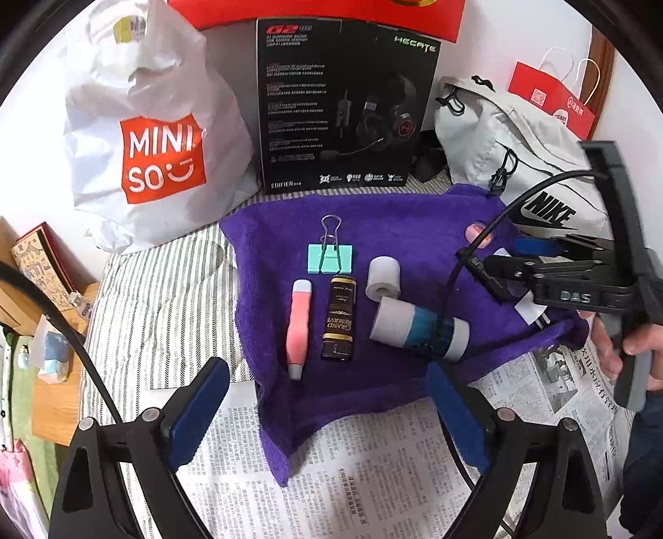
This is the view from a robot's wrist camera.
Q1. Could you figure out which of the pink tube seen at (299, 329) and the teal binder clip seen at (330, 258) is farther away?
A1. teal binder clip

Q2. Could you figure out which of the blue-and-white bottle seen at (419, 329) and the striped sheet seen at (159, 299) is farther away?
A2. striped sheet

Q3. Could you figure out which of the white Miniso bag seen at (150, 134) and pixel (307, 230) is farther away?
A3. pixel (307, 230)

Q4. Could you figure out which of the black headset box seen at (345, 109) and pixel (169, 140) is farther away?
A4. black headset box seen at (345, 109)

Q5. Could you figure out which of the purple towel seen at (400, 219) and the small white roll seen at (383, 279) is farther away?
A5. purple towel

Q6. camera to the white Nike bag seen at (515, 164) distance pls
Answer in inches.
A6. 10.3

